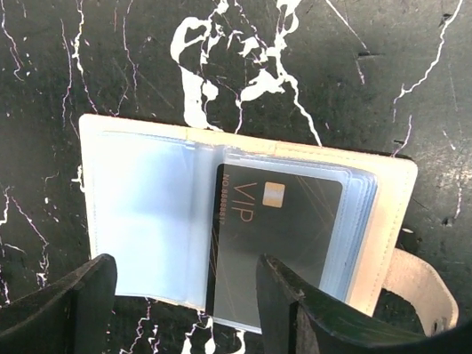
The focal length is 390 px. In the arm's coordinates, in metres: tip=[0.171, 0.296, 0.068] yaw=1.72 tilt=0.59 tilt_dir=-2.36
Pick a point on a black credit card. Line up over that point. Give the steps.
Black credit card: at (274, 206)
Going straight down, the gripper lands at: (218, 220)
Gap right in the image ≈ 0.026 m
Gap up in the image ≈ 0.010 m
Image right, in the arm's axes = (cos(yaw), sin(yaw)) = (cos(1.72), sin(1.72)) = (-0.149, 0.989)
Image up, in the arm's axes = (-sin(yaw), cos(yaw)) = (-0.989, -0.149)
Move = gap right * image right + gap up * image up = 0.026 * (-0.149, 0.989) + 0.010 * (-0.989, -0.149) = (-0.014, 0.024) m
New position = tip + move = (0.171, 0.296) + (-0.014, 0.024) = (0.157, 0.320) m
Distance to move = sqrt((-0.014)^2 + 0.024^2) = 0.028 m
Lined up before the move (within 0.02 m)? 0.028 >= 0.02, so no
